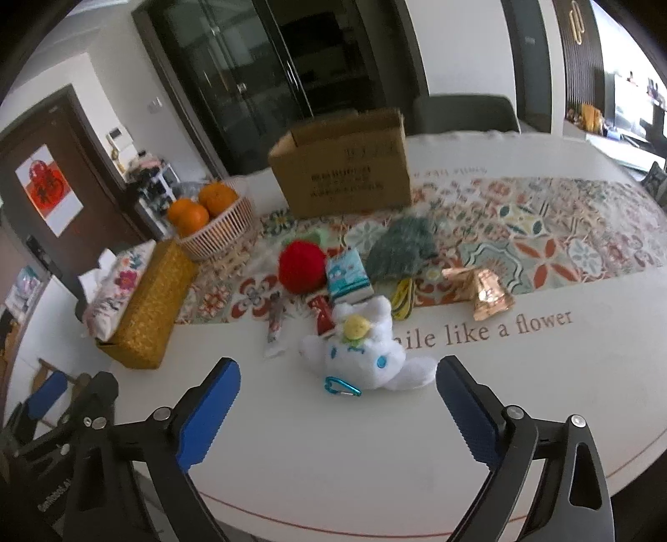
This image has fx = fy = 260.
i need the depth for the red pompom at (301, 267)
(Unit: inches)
about 13.5 inches
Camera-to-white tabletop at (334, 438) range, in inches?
about 9.3 inches
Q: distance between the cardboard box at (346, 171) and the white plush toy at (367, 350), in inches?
about 11.6 inches
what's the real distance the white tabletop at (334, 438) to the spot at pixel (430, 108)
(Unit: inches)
about 34.0 inches
